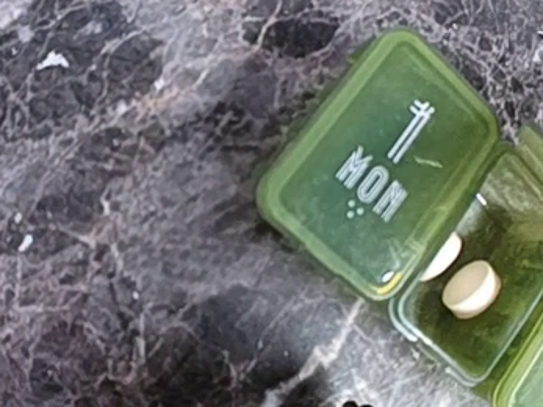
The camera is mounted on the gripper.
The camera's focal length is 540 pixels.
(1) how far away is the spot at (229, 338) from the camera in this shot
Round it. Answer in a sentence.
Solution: From where the picture was taken, the spot at (229, 338) is about 10 centimeters away.
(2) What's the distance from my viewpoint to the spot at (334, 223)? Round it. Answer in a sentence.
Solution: In this image, the depth of the spot at (334, 223) is roughly 8 centimeters.
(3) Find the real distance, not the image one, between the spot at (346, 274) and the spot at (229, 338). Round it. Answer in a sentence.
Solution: The real-world distance between the spot at (346, 274) and the spot at (229, 338) is approximately 3 centimeters.
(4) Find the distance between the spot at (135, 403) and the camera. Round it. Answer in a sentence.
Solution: Measured from the camera, the spot at (135, 403) is 10 centimeters away.
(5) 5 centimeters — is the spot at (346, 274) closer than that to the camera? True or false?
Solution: False
